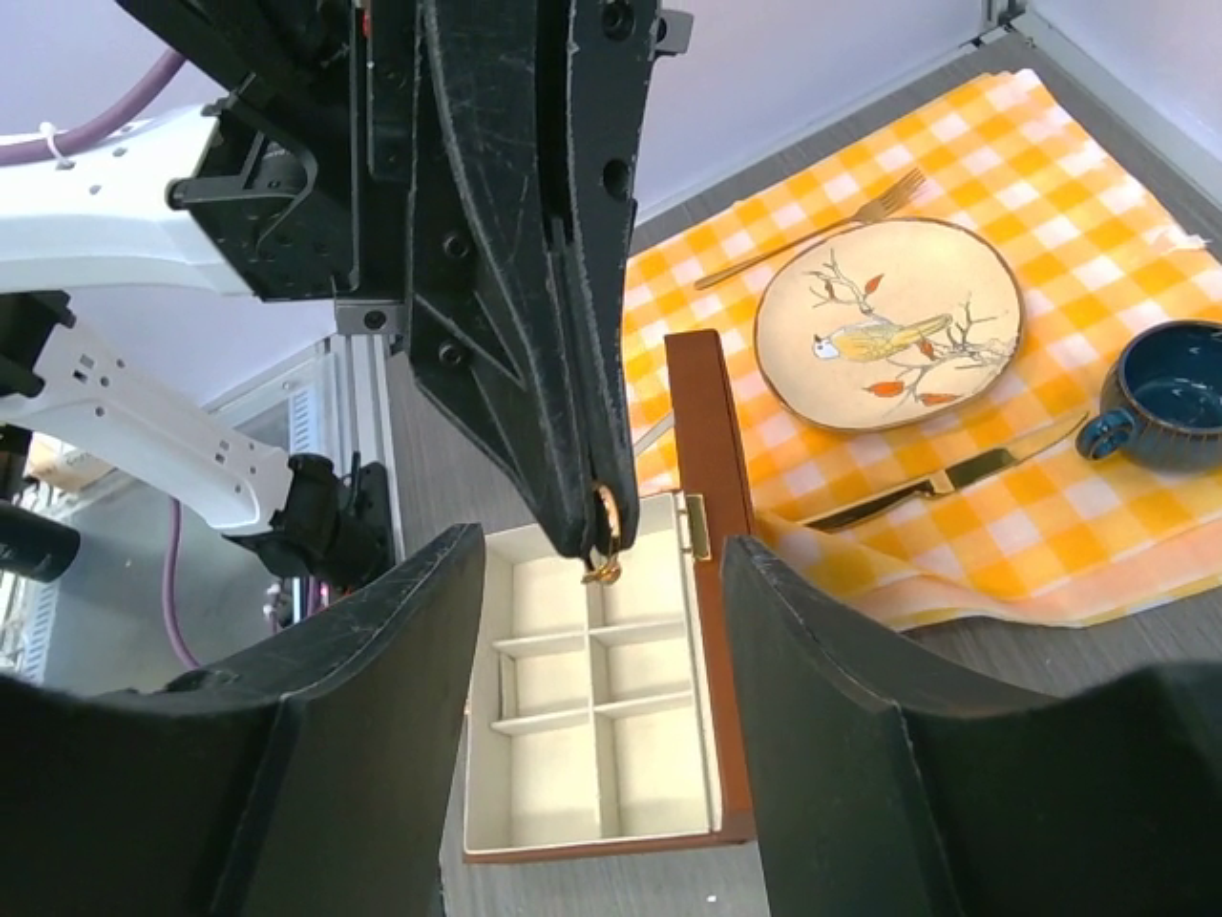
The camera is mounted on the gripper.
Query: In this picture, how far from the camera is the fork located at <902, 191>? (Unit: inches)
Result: 25.6 inches
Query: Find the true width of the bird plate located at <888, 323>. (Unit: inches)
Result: 7.7 inches
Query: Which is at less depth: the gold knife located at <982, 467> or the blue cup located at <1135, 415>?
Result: the blue cup
